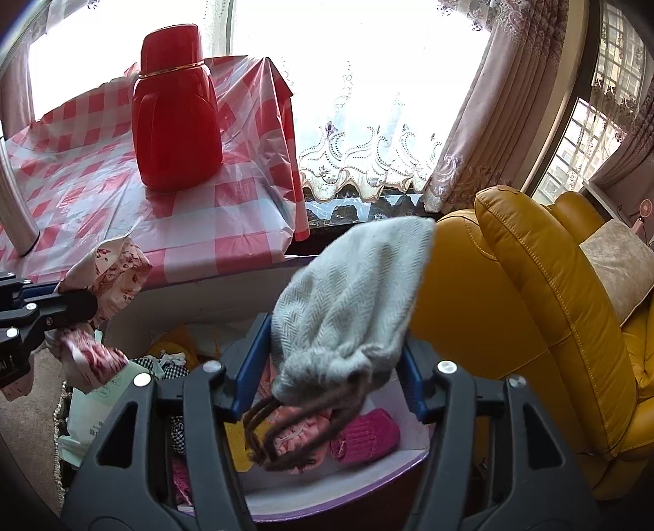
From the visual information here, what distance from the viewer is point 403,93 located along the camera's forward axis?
2.467 ft

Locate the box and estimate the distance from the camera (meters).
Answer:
[339, 469], 0.210 meters

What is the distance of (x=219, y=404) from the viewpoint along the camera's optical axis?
62 millimetres

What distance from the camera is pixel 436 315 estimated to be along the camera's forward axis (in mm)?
502

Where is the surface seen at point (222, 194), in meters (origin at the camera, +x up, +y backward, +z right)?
(0.076, -0.295, -0.138)

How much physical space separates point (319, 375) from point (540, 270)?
1.241ft

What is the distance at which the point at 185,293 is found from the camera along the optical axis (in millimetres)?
253

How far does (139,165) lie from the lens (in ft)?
0.825

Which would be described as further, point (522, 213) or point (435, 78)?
point (435, 78)

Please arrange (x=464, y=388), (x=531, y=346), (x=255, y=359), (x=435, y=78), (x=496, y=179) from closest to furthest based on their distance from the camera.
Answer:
(x=464, y=388) → (x=255, y=359) → (x=531, y=346) → (x=435, y=78) → (x=496, y=179)

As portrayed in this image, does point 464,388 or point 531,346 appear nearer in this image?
point 464,388

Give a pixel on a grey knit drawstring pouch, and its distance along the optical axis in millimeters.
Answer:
(351, 297), 92 millimeters

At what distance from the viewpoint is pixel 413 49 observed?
61.0 cm

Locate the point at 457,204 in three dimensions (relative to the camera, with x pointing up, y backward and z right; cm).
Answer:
(24.6, -113.3, 63.6)

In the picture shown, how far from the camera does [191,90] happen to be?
0.718 ft

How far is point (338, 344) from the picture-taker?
0.088m

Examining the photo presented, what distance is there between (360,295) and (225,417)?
64mm

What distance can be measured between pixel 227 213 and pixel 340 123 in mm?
701

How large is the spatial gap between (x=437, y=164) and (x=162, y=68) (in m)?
1.164

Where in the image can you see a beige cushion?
(617, 269)

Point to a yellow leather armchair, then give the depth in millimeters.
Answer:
(543, 310), 276 millimeters
